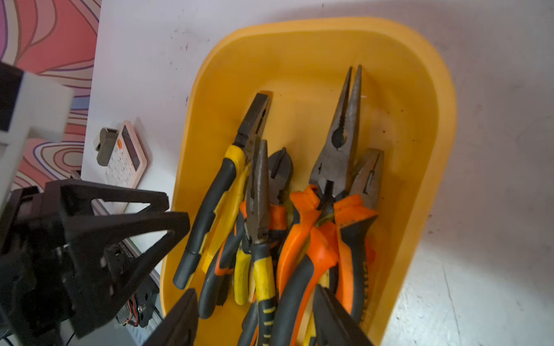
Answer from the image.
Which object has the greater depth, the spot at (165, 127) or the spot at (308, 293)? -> Of the spot at (165, 127) and the spot at (308, 293), the one sitting further away is the spot at (165, 127).
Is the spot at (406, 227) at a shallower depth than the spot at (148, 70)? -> Yes.
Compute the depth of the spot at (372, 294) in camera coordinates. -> The distance between the lens and the spot at (372, 294) is 12.9 centimeters.
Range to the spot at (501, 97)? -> In this image, the depth of the spot at (501, 97) is roughly 13.5 centimeters.
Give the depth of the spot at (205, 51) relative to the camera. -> The spot at (205, 51) sits 26.1 centimeters from the camera.
